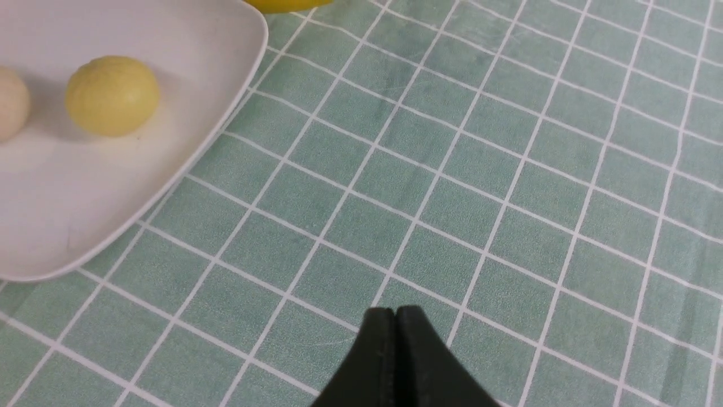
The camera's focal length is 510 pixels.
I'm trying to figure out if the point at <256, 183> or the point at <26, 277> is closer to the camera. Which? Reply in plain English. It looks like the point at <26, 277> is nearer.
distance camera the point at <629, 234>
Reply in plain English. Roughly 33.8cm.
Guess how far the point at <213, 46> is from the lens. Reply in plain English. Roughly 37.5cm.
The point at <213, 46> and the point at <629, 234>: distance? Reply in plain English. That's roughly 31.7cm.
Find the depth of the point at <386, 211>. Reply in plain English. The depth is 33.3cm.
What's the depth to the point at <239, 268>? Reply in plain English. Close to 30.9cm.
